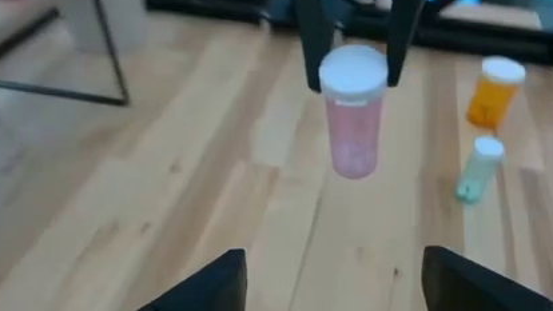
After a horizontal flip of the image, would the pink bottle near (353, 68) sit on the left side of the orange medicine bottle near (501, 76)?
no

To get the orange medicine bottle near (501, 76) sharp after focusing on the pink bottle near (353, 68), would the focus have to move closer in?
no

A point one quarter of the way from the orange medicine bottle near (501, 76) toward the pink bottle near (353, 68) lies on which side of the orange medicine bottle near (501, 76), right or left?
left

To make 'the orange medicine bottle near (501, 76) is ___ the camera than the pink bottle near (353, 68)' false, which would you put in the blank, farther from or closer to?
closer to

